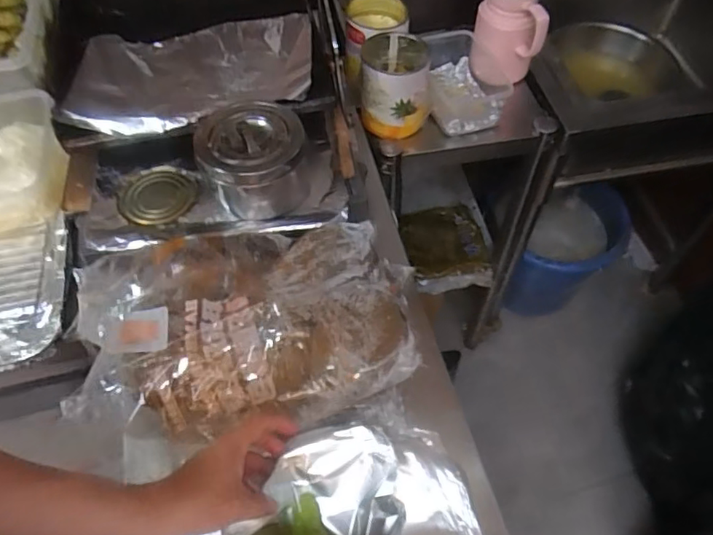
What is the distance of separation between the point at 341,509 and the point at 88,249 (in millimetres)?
380

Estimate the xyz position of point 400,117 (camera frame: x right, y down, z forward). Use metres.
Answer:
(0.066, -0.220, 0.804)

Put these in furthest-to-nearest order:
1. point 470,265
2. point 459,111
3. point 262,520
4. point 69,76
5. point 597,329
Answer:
1. point 597,329
2. point 470,265
3. point 459,111
4. point 69,76
5. point 262,520

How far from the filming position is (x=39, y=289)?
0.678m

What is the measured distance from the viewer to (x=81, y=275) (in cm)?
57.1

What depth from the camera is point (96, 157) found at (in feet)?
2.211

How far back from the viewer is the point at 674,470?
104.6 cm

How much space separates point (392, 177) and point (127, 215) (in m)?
0.379

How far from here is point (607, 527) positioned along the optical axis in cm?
116.5

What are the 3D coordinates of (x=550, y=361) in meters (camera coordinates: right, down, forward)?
(0.515, 0.250, 1.424)

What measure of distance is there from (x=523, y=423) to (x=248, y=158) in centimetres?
103.9

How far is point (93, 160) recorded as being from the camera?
2.218 ft

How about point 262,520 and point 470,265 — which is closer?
point 262,520

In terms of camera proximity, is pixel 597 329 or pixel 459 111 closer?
pixel 459 111

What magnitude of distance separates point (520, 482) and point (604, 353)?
1.366 ft

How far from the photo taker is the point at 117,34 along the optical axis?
719 mm

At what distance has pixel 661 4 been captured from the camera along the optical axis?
3.667 feet

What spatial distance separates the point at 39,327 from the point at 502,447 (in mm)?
1037

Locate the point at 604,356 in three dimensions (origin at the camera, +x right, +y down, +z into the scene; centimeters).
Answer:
(65.8, 23.4, 141.0)

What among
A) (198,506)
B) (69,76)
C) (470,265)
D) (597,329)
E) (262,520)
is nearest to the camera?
(198,506)

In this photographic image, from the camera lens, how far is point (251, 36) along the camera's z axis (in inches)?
28.65

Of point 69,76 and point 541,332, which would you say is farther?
point 541,332

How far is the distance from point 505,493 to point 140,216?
1.025 metres
